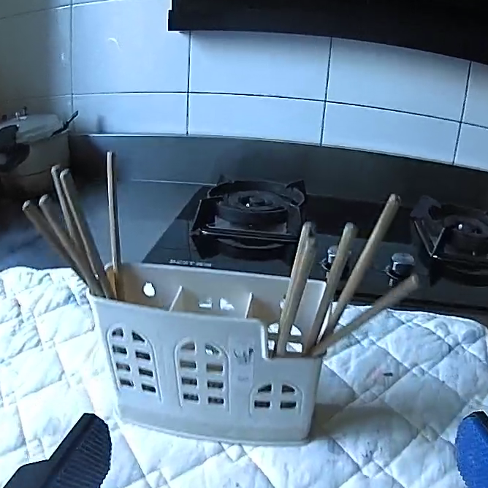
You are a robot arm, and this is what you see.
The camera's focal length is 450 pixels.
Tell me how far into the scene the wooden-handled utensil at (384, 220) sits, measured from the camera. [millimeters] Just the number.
285
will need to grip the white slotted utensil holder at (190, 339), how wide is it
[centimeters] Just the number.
18.0
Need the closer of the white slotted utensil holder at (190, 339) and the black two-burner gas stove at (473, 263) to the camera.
white slotted utensil holder
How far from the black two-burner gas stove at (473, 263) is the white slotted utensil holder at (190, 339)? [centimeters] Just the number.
62.4
